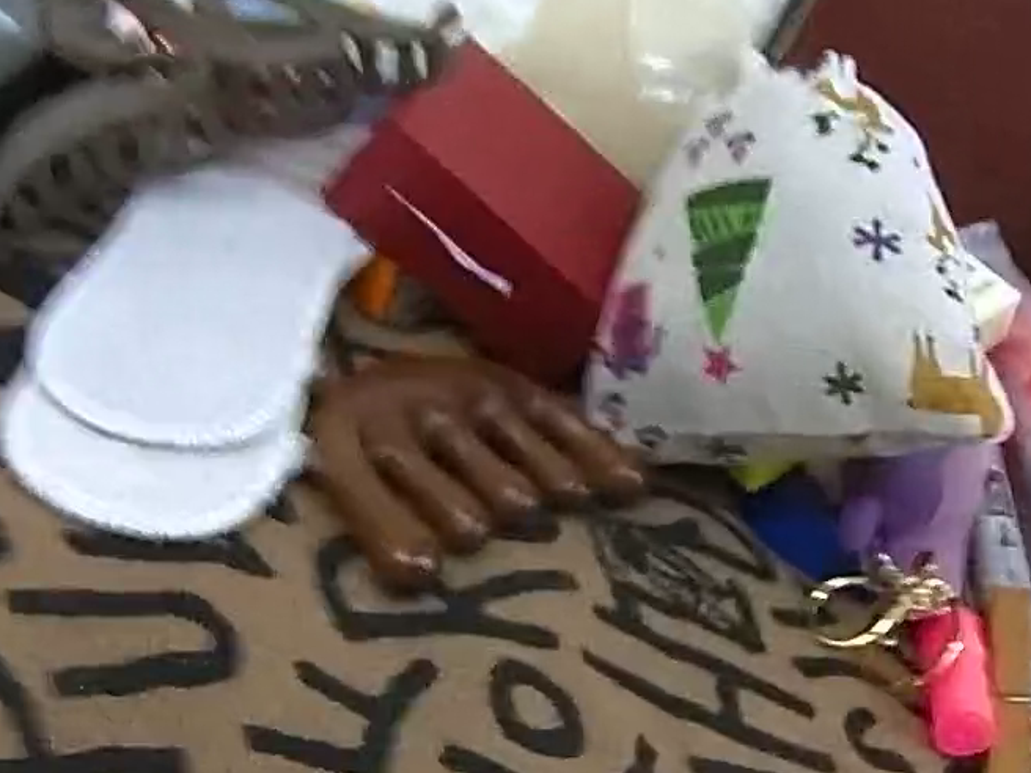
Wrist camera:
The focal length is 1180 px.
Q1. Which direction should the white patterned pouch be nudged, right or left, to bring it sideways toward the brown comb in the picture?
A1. Left.

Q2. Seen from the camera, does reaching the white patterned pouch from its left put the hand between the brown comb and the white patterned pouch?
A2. Yes.

